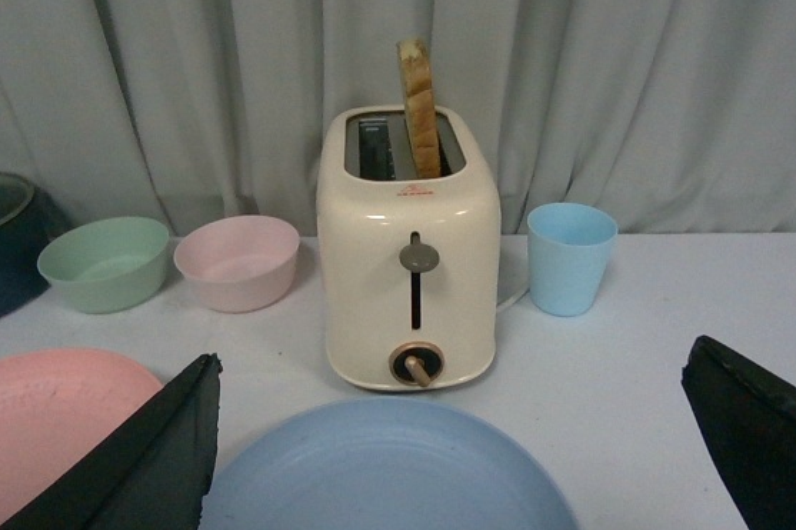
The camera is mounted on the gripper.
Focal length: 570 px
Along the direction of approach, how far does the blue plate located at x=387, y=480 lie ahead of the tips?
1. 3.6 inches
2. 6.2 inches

2. 6.2 inches

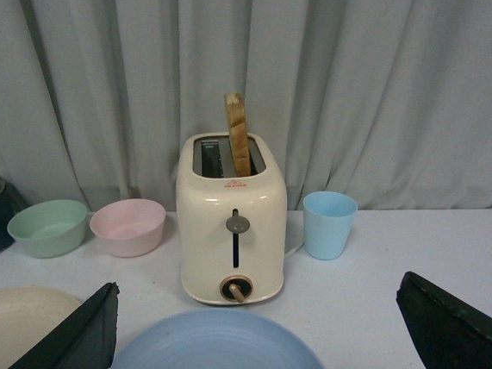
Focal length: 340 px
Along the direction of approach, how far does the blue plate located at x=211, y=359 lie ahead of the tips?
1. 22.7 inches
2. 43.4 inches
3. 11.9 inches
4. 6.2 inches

4. 6.2 inches

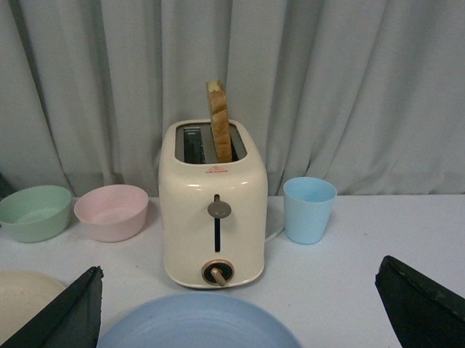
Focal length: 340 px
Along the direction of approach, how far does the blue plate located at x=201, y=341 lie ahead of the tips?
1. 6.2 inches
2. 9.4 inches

1. 6.2 inches

